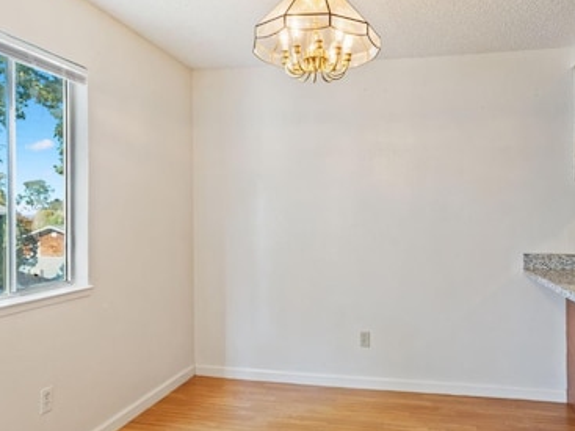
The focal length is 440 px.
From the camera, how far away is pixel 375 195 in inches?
131

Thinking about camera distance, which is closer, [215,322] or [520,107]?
[520,107]

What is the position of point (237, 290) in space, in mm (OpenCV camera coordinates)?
(-394, 612, 3650)

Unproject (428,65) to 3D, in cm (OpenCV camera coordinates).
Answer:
(106, -112, 324)

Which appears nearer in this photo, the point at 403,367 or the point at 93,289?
the point at 93,289

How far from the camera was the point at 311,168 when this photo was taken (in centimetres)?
347

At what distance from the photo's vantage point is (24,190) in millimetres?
2379

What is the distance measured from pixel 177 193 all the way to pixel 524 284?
2.68 meters

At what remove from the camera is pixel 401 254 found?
3.29m

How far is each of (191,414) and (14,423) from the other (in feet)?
3.60

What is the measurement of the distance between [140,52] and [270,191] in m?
1.33

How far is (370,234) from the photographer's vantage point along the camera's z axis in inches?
132

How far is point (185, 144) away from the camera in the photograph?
365 centimetres

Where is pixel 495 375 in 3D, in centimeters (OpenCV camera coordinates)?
(153, 117, 311)

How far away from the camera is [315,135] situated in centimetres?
346

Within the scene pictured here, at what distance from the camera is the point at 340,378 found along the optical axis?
341cm

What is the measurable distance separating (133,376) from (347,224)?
1815 millimetres

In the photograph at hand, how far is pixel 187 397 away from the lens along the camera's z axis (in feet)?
10.8

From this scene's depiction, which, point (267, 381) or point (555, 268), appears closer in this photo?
point (555, 268)

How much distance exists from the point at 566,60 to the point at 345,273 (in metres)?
2.20

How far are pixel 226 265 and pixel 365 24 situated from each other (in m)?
2.42
